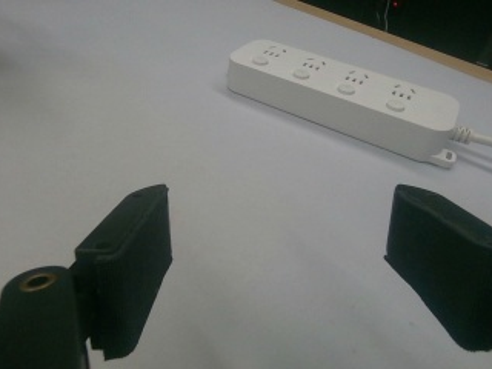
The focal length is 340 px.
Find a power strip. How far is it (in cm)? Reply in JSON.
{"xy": [372, 106], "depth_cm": 26.3}
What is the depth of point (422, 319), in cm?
17.2
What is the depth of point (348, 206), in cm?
22.6
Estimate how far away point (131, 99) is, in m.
0.301
